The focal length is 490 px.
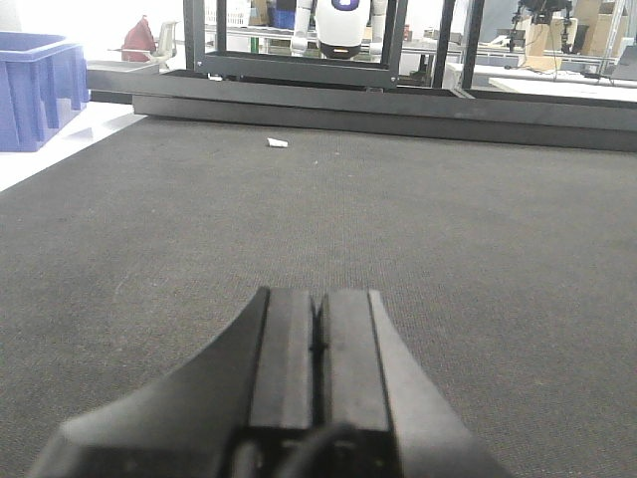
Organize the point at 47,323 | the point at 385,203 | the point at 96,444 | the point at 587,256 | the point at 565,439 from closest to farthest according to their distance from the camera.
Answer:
the point at 96,444, the point at 565,439, the point at 47,323, the point at 587,256, the point at 385,203

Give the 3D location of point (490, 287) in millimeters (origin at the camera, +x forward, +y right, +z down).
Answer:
(434, 160, 62)

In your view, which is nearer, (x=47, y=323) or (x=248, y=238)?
(x=47, y=323)

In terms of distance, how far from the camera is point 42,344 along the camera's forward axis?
1.055 ft

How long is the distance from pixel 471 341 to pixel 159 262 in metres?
0.264

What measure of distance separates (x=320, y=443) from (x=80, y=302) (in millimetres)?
346

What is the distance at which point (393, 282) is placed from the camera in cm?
43.0

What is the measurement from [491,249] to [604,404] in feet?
0.711

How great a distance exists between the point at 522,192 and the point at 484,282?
298mm

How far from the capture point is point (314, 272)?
0.437 meters

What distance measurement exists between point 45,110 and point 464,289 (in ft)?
2.324

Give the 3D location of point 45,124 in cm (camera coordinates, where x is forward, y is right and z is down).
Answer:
(77.9, -41.1, -14.3)

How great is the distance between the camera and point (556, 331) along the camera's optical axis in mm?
378

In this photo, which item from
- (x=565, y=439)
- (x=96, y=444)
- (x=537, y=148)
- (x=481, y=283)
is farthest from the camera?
(x=537, y=148)

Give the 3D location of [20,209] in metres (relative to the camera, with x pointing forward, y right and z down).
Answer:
(0.524, -0.303, -0.007)

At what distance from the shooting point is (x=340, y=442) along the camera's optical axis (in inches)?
2.81

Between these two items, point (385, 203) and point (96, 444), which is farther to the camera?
point (385, 203)

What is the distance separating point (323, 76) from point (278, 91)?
716 mm

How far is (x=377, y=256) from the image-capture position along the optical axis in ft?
1.555

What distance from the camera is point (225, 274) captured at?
422 mm

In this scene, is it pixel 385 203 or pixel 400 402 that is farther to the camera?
pixel 385 203

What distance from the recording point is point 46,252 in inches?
17.27

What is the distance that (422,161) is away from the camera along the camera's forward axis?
799mm
